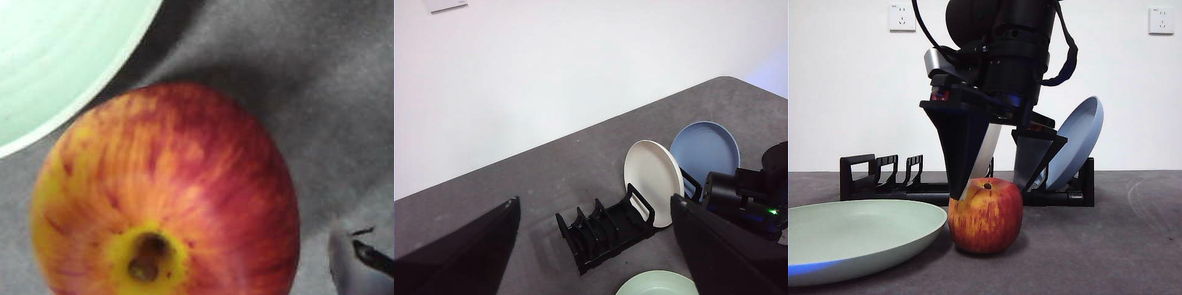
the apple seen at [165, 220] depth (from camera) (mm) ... 114
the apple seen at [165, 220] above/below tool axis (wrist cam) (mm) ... 16 up
